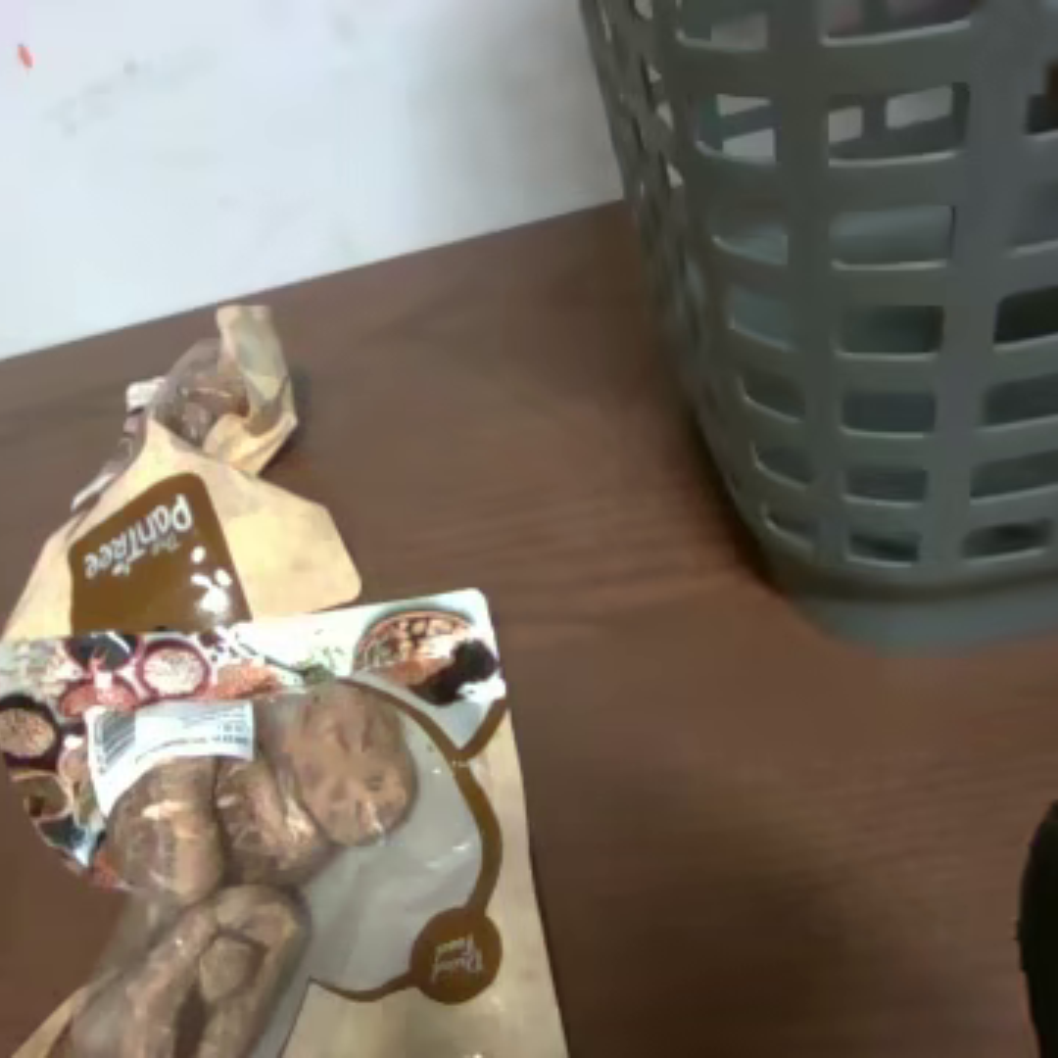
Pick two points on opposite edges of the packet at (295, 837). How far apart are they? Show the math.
True size: about 12.7 cm
Endpoints: (66, 855), (523, 821)
Size in the image = sqrt((523 - 66)^2 + (855 - 821)^2) = 458 px
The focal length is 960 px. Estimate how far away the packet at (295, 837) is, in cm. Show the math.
Depth = focal length * true size / size in the image = 960 * 12.7 / 458 = 26.6 cm
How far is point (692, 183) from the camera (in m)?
0.195
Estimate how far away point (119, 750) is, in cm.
26.2
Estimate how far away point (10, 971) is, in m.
0.282
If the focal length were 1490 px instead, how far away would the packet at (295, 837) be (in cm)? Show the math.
Depth = focal length * true size / size in the image = 1490 * 12.7 / 458 = 41.3 cm
